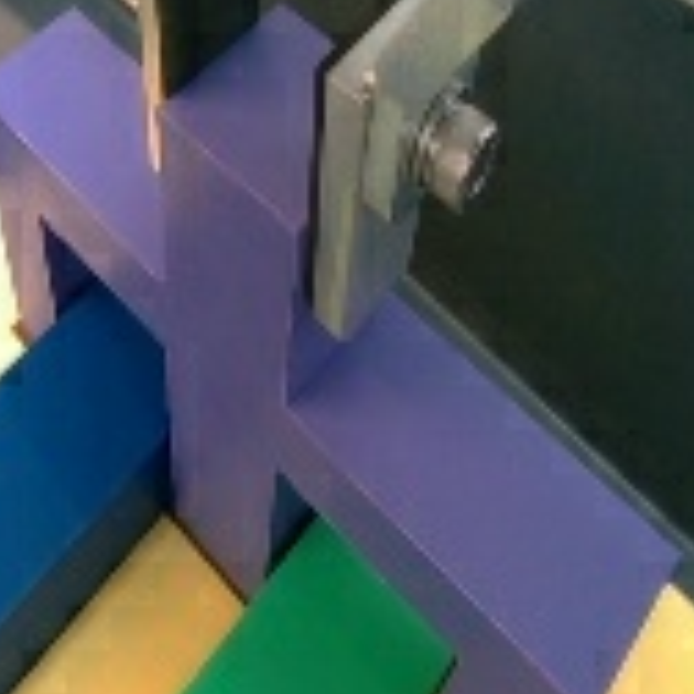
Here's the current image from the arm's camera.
How far is it from the spot at (173,46) over to the spot at (691,261)? In metres, please. No need to be exact.
0.19m.
The spot at (52,410) closer than 0.38m to the lens? Yes or no?
Yes.
How far is it from the spot at (636,305) over to the spot at (118,327)? In metres, please. No need to be exact.
0.17m.
I'm checking: the spot at (636,267) further than 0.4m from the camera? Yes or no?
No.
How far from the spot at (2,272) is the spot at (636,267)? In metres, please. No need to be exact.
0.20m.
What depth does the camera see the spot at (2,272) at? In metres, please. No need to be exact.
0.24m.
Depth of the spot at (118,327) from the viewer? In metres, please. No need to be exact.
0.20m.
